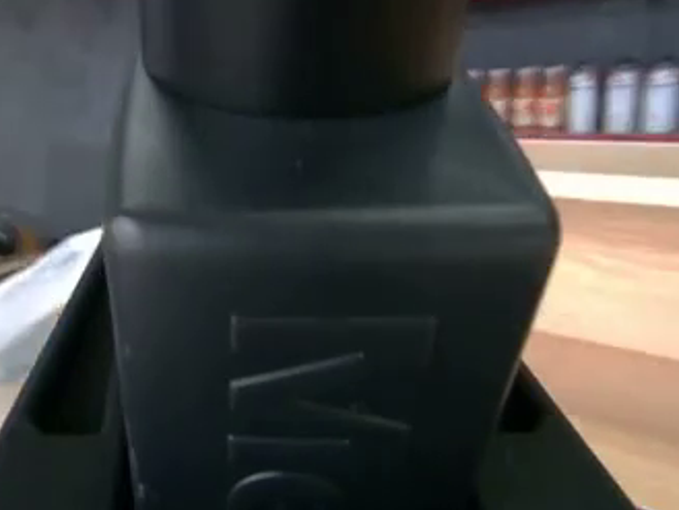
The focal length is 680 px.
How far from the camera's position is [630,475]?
470mm

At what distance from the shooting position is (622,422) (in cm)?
53.0

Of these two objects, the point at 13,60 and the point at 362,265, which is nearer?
the point at 362,265

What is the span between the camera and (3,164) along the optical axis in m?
0.825

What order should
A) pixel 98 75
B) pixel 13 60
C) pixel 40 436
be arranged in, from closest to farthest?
pixel 40 436
pixel 98 75
pixel 13 60

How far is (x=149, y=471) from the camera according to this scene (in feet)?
0.216

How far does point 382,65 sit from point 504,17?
225.5cm

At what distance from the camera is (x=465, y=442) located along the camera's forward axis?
0.069 meters

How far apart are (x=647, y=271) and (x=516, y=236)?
0.609 m

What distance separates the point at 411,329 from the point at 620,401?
546mm

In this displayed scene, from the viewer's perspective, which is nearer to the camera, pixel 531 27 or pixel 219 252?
pixel 219 252

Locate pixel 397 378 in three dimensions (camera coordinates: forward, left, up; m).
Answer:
(0.062, -0.005, -0.011)

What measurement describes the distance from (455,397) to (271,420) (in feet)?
0.056

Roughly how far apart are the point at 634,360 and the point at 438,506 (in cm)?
59.6

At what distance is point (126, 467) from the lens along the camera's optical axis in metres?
0.074

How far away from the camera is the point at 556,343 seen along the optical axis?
0.652 meters

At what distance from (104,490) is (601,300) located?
2.064 ft

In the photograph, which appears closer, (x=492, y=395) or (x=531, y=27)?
(x=492, y=395)

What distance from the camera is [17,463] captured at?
70 mm

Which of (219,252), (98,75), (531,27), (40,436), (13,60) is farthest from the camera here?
(531,27)

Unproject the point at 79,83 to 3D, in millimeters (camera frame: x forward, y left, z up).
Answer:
(679, 274, 182)

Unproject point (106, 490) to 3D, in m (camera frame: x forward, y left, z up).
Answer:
(0.069, 0.025, -0.025)

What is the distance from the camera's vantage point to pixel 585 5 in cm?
203.9
